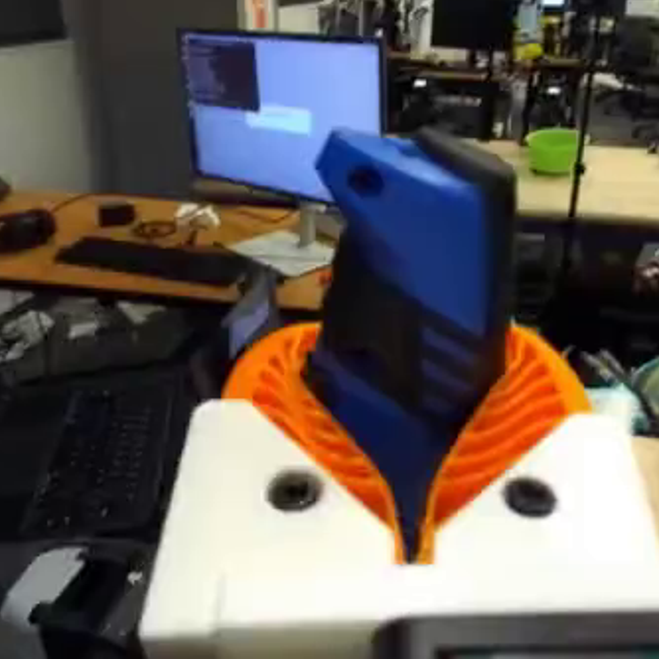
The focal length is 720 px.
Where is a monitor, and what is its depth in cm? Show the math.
Pixel: (281, 87)
Edge pixels: (276, 192), (284, 37)
Size in the image = √((284 - 276)² + (192 - 37)²) = 155 px
Physical size ≈ 33.5 cm
Distance = focal length · physical size / size in the image = 720 · 33.5 / 155 = 155.6 cm
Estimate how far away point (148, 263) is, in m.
1.596
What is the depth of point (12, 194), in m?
2.016
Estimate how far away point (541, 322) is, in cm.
231.0
